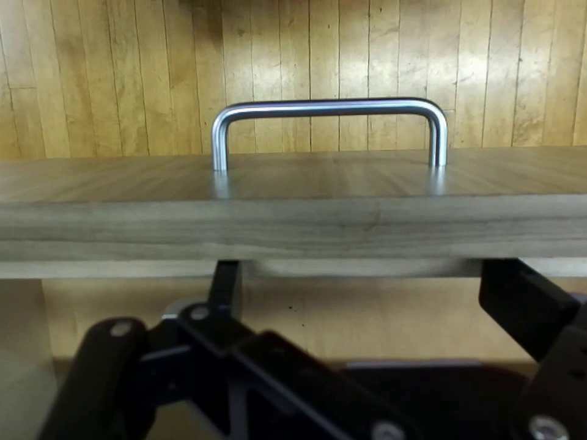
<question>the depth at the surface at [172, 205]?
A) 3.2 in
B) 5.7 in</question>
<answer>B) 5.7 in</answer>
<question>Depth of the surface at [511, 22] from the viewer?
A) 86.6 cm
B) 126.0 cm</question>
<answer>A) 86.6 cm</answer>
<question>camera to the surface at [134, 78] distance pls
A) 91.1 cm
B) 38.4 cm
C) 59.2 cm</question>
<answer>A) 91.1 cm</answer>
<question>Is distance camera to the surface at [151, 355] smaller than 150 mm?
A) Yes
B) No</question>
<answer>A) Yes</answer>
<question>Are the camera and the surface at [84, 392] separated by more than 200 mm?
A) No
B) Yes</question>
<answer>A) No</answer>
